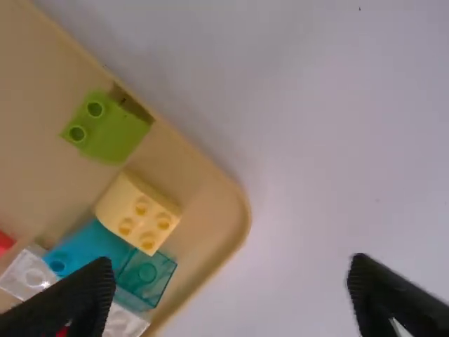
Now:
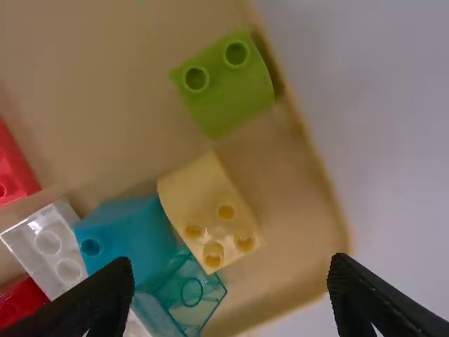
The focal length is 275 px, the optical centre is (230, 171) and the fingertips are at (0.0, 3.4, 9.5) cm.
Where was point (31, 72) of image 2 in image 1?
out of view
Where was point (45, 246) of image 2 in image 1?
[33, 280]
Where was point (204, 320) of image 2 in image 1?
[162, 289]
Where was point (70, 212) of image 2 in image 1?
[40, 249]
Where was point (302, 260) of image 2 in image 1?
[221, 220]
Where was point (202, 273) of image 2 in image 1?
[151, 257]
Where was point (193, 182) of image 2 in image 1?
[116, 198]
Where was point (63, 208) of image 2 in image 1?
[34, 249]
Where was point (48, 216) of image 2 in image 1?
[26, 259]
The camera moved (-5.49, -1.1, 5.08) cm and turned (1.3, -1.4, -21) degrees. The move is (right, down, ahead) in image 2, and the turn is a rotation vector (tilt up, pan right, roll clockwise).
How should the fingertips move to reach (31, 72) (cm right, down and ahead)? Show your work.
Same point in image 1: out of view, so can't triangulate
Depth ≈ 12.7 cm
Right of the camera = (x − centre x) × depth / focal length = (31 − 230) × 12.7 / 275 = -9.2 cm
Down from the camera = (y − centre y) × depth / focal length = (72 − 171) × 12.7 / 275 = -4.6 cm
Offset = (right, down, depth) − fingertips = (-9.2, -4.6, 12.7) − (0.0, 3.4, 9.5) = (-9.2, -8.0, 3.2) cm
Between the fingers? no
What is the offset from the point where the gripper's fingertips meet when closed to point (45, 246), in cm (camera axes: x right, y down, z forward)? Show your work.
Same point in image 1: (33, 280)
Lens distortion: small
With the camera's turn undone = (33, 280) rotated by (-1.3, 1.4, 21) degrees = (15, 209)
Shift in y = 209 − 246 = -37 px
Pixels from centre = 209 − 171 = 38 px
Depth = (focal length × move down − pixels from centre × move ahead) / shift = (275 × (-1.1) − 38 × 5.08) / (-37) = (-302.5 − 193.04) / (-37) = -495.54 / (-37) = 13.4 cm
Right of the camera ≈ -9.2 cm
Down from the camera ≈ 3.7 cm
Offset = (right, down, depth) − fingertips = (-9.2, 3.7, 13.4) − (0.0, 3.4, 9.5) = (-9.2, 0.3, 3.9) cm
Between the fingers? no
